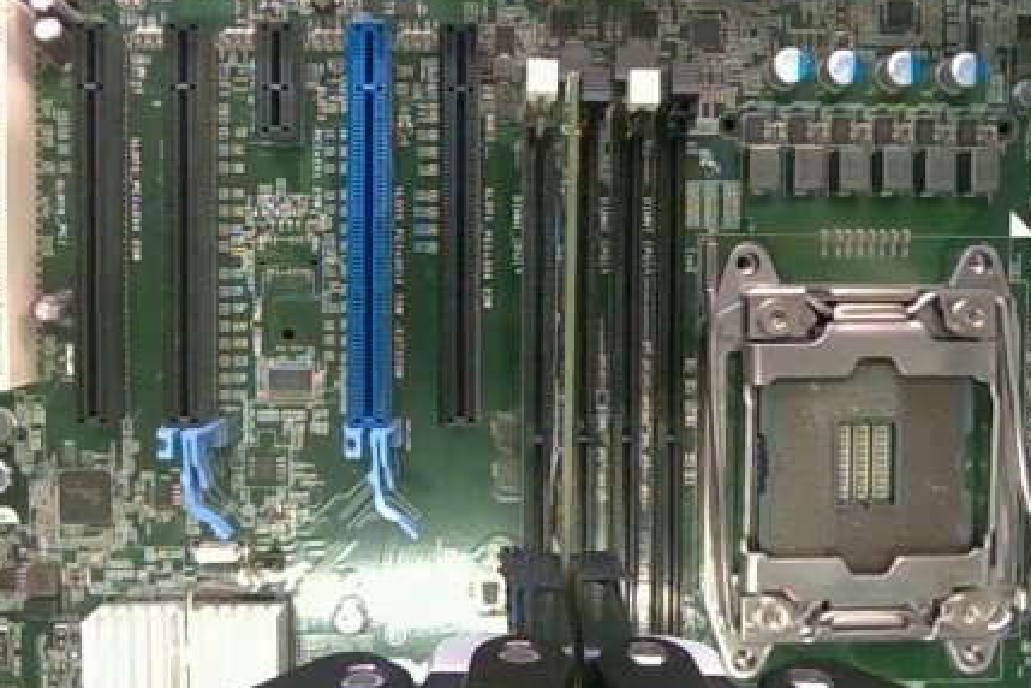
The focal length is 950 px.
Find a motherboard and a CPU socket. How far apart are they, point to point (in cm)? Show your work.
Motherboard: pixel (390, 227), depth ~ 21.9 cm
CPU socket: pixel (871, 513), depth ~ 22.4 cm
Offset across the image ~ 13.2 cm
Depth offset = 22.4 - 21.9 = 0.5 cm
Distance = sqrt(offset across the image**2 + depth offset**2) = sqrt(13.2**2 + 0.5**2) = 13.2 cm
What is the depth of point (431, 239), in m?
0.221
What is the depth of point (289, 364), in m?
0.221
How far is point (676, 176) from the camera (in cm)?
22.0
